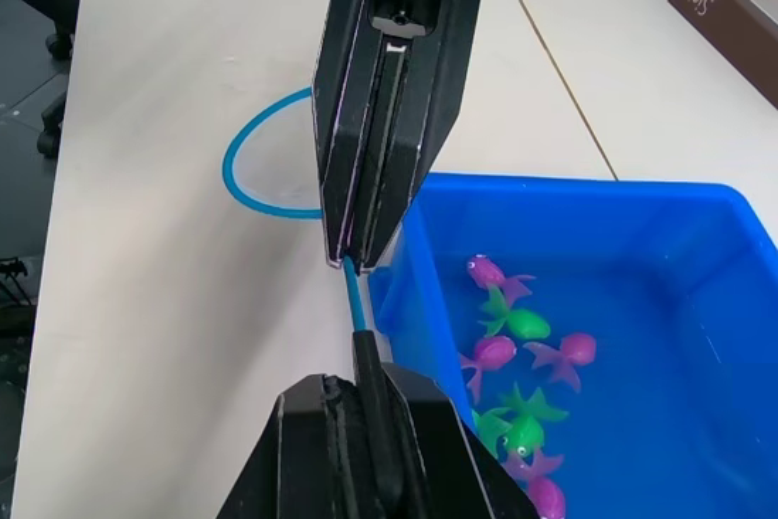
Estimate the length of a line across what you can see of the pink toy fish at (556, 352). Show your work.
Actual size ≈ 3.2 cm
Endpoints: (527, 341), (585, 364)
Size in the image = √((585 − 527)² + (364 − 341)²) = 62 px
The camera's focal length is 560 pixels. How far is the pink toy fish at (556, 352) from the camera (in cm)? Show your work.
Depth = focal length × actual size / size in the image = 560 × 3.2 / 62 = 28.9 cm
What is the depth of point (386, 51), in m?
0.109
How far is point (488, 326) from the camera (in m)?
0.284
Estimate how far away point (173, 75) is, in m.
0.386
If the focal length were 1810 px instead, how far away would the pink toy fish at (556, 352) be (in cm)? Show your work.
Depth = focal length × actual size / size in the image = 1810 × 3.2 / 62 = 93.4 cm
